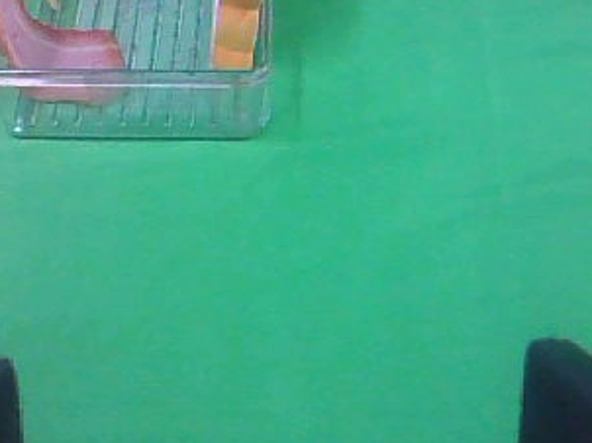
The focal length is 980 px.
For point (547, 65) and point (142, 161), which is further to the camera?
point (547, 65)

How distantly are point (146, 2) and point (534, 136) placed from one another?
0.211 metres

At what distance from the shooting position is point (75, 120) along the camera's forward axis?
0.460 metres

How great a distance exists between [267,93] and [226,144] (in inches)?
1.21

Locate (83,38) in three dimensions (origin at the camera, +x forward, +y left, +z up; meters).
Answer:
(0.482, 0.106, 0.092)

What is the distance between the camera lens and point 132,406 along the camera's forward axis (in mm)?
381

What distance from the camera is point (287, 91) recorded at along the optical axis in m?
0.478

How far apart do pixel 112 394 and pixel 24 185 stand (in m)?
0.115

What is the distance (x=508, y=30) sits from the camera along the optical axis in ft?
1.655

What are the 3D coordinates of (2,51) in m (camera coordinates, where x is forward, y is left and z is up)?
(0.446, 0.136, 0.078)

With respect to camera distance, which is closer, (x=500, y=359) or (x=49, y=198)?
(x=500, y=359)

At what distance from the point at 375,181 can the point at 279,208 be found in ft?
0.153

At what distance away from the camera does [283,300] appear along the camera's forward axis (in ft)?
1.343

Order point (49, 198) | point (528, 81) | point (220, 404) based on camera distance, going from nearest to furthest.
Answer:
point (220, 404) → point (49, 198) → point (528, 81)

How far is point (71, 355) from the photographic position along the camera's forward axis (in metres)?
0.393

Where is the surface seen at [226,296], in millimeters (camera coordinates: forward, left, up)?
(410, 29, -31)

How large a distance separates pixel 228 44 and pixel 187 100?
3.7 centimetres

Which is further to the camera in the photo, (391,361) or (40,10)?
(40,10)

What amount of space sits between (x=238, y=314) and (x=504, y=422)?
0.112 m

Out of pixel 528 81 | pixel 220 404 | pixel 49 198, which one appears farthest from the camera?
pixel 528 81

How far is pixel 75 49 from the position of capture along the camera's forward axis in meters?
0.474

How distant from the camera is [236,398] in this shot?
0.383 metres

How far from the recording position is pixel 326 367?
15.44 inches
